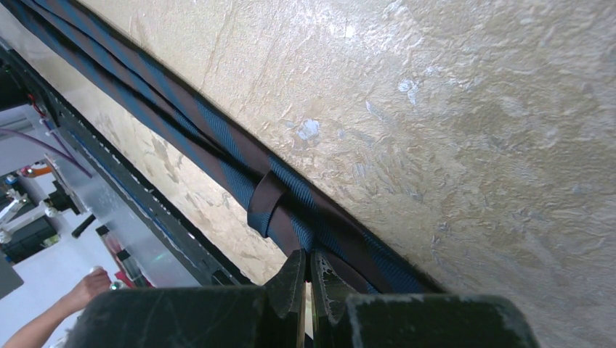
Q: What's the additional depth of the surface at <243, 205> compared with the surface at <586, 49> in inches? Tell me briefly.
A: 4.9 in, approximately.
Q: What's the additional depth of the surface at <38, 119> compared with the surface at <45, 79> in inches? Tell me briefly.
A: 8.5 in, approximately.
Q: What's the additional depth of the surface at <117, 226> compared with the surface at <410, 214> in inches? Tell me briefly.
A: 22.4 in, approximately.
